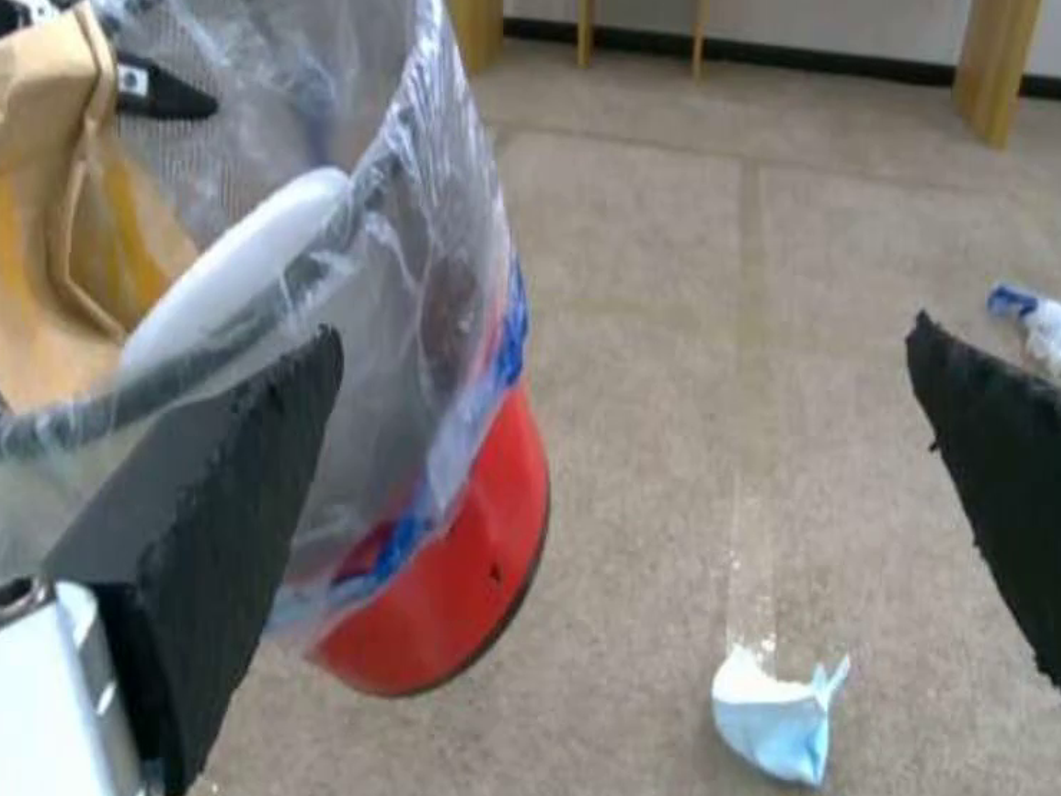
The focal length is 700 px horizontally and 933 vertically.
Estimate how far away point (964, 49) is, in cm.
190.3
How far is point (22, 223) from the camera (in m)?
0.26
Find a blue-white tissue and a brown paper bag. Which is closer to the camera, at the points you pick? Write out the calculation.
Blue-white tissue: at (774, 723), depth ≈ 49.8 cm
Brown paper bag: at (49, 243), depth ≈ 27.4 cm
Compare the depths: 27.4 < 49.8
Answer: brown paper bag
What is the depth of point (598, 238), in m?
1.19
